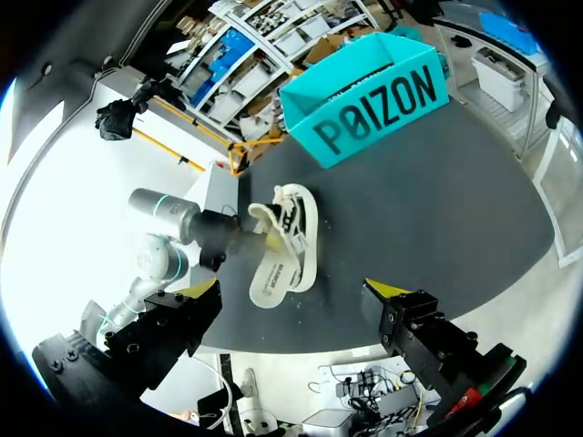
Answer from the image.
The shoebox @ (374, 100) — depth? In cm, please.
approx. 31.8 cm
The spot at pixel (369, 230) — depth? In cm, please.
approx. 35.0 cm
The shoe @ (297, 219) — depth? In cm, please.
approx. 40.7 cm
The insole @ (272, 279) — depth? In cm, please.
approx. 34.4 cm
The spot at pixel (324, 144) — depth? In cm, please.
approx. 41.3 cm
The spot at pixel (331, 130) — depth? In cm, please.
approx. 38.3 cm
